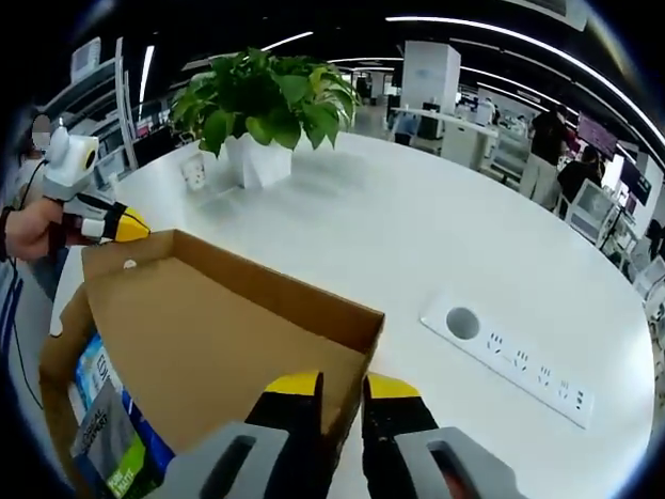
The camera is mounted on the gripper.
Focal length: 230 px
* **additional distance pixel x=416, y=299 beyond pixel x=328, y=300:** 5.7 cm
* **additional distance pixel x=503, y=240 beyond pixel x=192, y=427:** 23.1 cm
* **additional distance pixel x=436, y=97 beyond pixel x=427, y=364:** 359.0 cm
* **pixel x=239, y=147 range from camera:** 38.3 cm
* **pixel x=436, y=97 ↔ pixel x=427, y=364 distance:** 543.8 cm
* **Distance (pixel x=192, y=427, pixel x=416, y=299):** 24.2 cm
